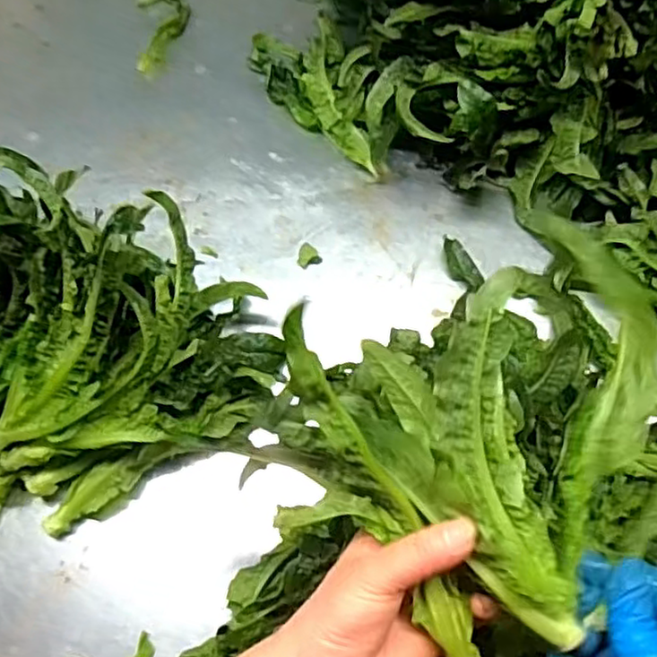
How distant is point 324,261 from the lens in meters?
0.556

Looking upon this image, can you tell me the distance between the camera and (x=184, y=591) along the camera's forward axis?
1.497ft

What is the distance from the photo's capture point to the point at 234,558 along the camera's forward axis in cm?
46.7

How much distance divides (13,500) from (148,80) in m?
0.394

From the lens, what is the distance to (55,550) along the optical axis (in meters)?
0.468

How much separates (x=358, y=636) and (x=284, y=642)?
0.036 metres

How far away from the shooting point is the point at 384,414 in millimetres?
331

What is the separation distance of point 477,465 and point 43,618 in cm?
32.6

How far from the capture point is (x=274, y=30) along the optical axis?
65.2 cm

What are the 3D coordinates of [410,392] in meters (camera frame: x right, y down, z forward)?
(0.041, 0.031, 0.327)

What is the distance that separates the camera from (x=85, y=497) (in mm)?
466

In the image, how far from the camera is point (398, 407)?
330mm

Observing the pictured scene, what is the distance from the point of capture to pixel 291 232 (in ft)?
1.866

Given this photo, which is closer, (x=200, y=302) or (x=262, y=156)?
(x=200, y=302)

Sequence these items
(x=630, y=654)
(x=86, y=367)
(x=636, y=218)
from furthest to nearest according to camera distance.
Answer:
(x=636, y=218) > (x=86, y=367) > (x=630, y=654)

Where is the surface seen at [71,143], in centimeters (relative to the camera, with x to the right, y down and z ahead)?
(-22.9, -16.4, 61.2)

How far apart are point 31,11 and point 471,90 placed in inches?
18.20

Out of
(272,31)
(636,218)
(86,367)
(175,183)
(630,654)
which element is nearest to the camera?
(630,654)

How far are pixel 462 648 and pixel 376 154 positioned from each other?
38.5cm

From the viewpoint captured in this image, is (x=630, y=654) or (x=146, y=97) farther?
(x=146, y=97)

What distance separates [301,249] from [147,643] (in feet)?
1.033

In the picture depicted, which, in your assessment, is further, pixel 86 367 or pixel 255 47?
pixel 255 47

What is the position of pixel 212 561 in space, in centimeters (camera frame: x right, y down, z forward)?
(-8.1, 16.4, 46.7)
